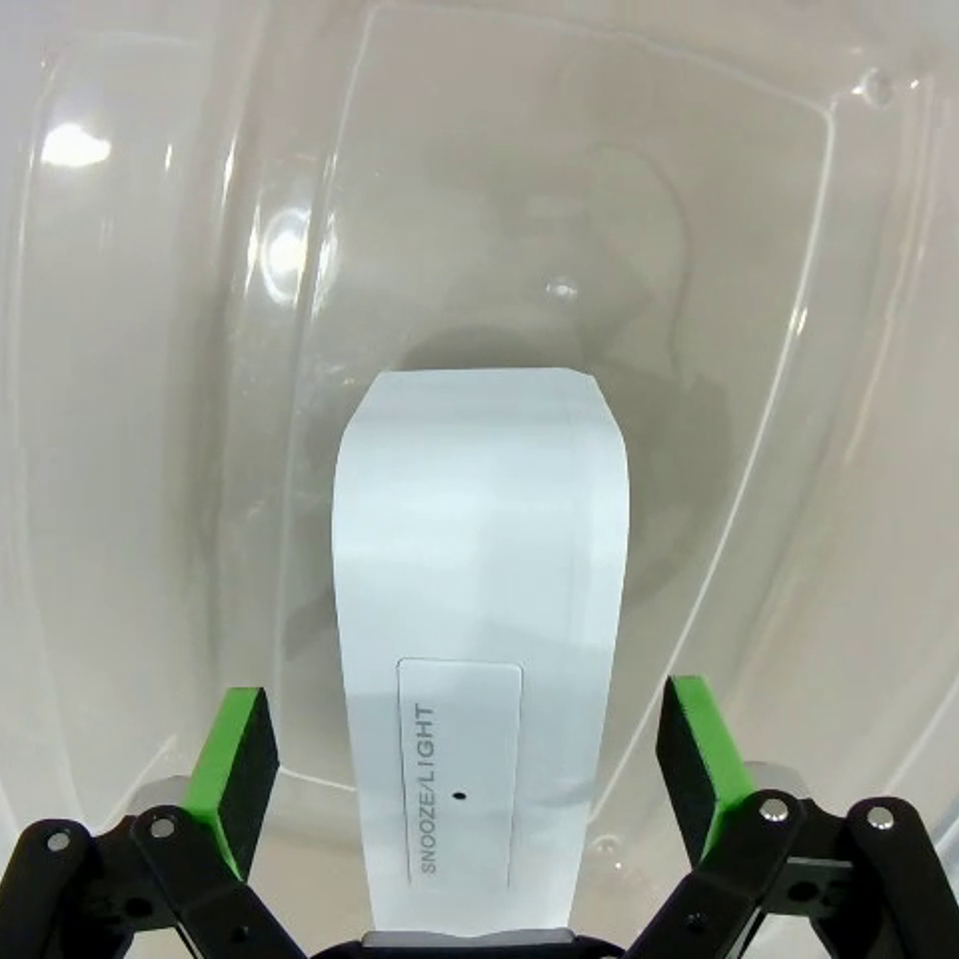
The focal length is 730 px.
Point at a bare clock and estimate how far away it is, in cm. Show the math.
Location: (482, 558)
Opposite edges: (340, 652), (614, 652)
Size in the image = 614 - 340 = 274 px
True size ≈ 4.5 cm
Distance = focal length × true size / size in the image = 730 × 4.5 / 274 = 12.0 cm
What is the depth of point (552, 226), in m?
0.157
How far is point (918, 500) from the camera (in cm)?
17.5
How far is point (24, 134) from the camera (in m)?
0.152
